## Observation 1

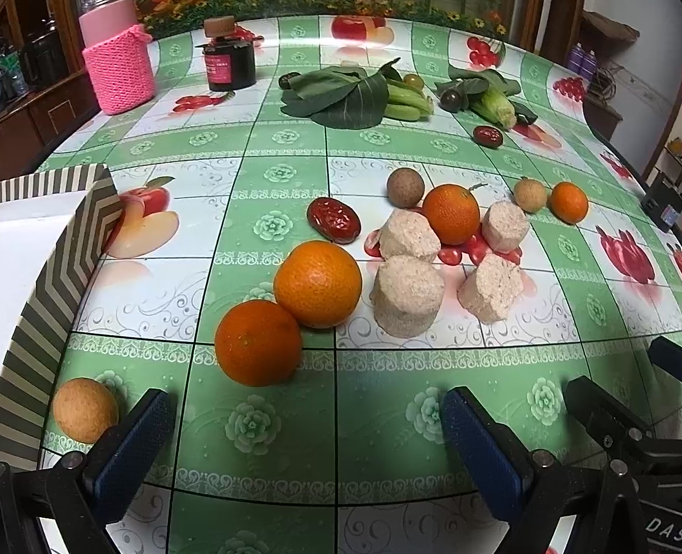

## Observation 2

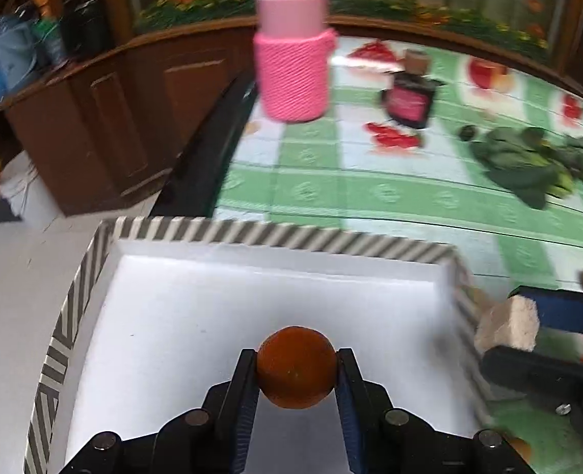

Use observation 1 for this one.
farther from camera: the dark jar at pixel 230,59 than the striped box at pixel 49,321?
yes

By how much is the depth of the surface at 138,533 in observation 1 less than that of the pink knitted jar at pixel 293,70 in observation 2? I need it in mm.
217

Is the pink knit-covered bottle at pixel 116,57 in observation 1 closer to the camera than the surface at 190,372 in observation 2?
no

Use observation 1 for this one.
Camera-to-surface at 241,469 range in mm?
91

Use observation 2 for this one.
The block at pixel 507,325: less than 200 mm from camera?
yes

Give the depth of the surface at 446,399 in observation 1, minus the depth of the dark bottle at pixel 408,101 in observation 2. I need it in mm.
-208

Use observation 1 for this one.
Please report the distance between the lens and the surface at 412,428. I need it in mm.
106

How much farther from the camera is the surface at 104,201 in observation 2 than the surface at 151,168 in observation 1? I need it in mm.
1103

